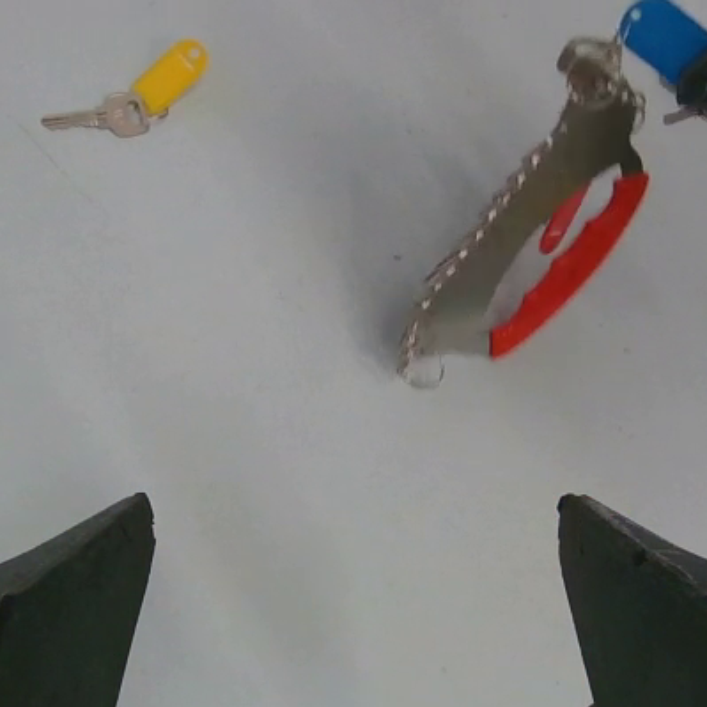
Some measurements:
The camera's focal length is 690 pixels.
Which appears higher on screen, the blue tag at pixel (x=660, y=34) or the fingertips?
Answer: In the frame, the blue tag at pixel (x=660, y=34) appears higher than the fingertips.
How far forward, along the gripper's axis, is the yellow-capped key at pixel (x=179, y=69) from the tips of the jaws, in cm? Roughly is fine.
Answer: About 30 centimetres along the axis.
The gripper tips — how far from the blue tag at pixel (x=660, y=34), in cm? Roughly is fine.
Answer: Approximately 24 centimetres.
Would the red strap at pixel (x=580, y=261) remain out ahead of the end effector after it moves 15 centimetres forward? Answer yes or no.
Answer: Yes.
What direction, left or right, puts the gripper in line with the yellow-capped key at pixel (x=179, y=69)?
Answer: Left, as far as I can tell.
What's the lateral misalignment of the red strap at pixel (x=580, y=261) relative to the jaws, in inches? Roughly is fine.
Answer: Roughly 5 inches to the right for the red strap at pixel (x=580, y=261).
